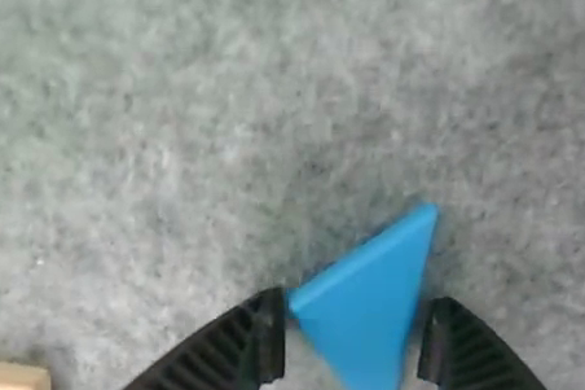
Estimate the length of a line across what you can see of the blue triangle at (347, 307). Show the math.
True span ≈ 2.6 cm
Edge pixels: (287, 295), (413, 322)
Span in pixels = √((413 - 287)² + (322 - 295)²) = 129 px
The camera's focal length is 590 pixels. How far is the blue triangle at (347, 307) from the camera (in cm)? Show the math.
Distance from the camera = focal length · true span / span in pixels = 590 · 2.6 / 129 = 11.9 cm
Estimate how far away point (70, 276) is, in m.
0.121
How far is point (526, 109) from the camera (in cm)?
11.5
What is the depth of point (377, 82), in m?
0.114
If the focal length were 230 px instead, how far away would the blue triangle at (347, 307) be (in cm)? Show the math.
Distance from the camera = focal length · true span / span in pixels = 230 · 2.6 / 129 = 4.6 cm
